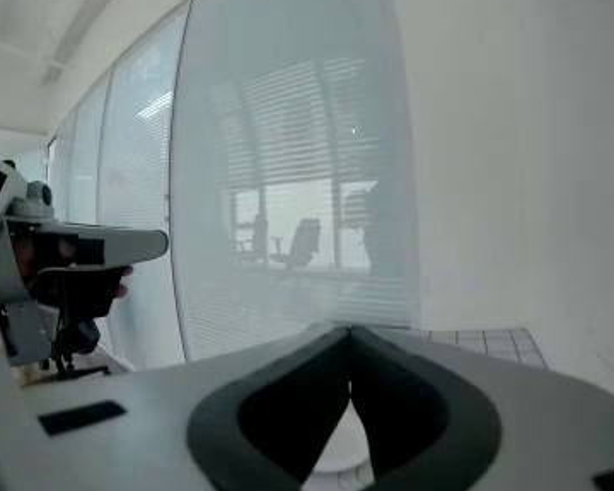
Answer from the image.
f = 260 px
### Compute the depth of the spot at (225, 258) in camera coordinates.
1: 0.095 m
2: 0.209 m
3: 0.460 m
4: 1.011 m
4

### the spot at (241, 312) vs the spot at (353, 306), which is further away
1: the spot at (353, 306)
2: the spot at (241, 312)
2

### Looking at this photo, what's the depth of the spot at (323, 259)?
1: 0.379 m
2: 3.546 m
3: 1.683 m
4: 0.799 m
4

### Tell me the distance from the viewpoint to the spot at (406, 171).
1: 0.946 m
2: 0.626 m
2

### Range to the spot at (355, 98)?
1: 0.338 m
2: 0.665 m
2

